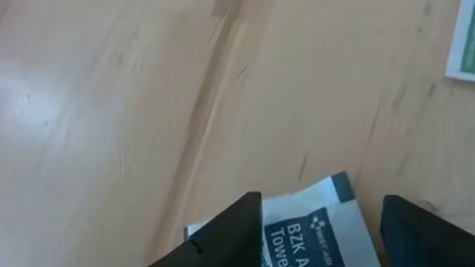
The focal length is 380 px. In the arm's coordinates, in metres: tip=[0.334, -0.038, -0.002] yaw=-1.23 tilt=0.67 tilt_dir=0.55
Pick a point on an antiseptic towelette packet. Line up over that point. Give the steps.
Antiseptic towelette packet: pixel (313, 264)
Spot straight below the gripper: (327, 210)
Error right in the image ≈ -0.003 m
Error up in the image ≈ -0.016 m
Image right, in the arm's axes = (cos(yaw), sin(yaw)) = (cos(-1.23), sin(-1.23)) = (0.334, -0.942)
Image up, in the arm's axes = (-sin(yaw), cos(yaw)) = (0.942, 0.334)
Move = error right × image right + error up × image up = -0.003 × (0.334, -0.942) + (-0.016) × (0.942, 0.334) = (-0.016, -0.003) m
Target = tip + move = (0.334, -0.038) + (-0.016, -0.003) = (0.318, -0.041) m
Length of the move = √((-0.016)² + (-0.003)²) = 0.016 m
Lined up to begin with (within 0.02 m)? 0.016 < 0.02, so yes
